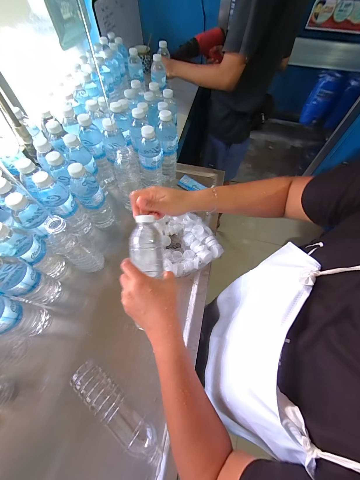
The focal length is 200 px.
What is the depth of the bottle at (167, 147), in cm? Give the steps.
Opposite edges: (163, 110), (173, 186)
Real size: about 23.2 cm
Apparent size = sqrt((173 - 163)^2 + (186 - 110)^2) = 77 px
Depth = focal length * real size / apparent size = 200 * 23.2 / 77 = 60.3 cm
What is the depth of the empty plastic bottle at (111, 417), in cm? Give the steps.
Opposite edges: (77, 368), (160, 461)
Real size: about 23.1 cm
Apparent size = sqrt((160 - 77)^2 + (461 - 368)^2) = 125 px
Depth = focal length * real size / apparent size = 200 * 23.1 / 125 = 37.0 cm
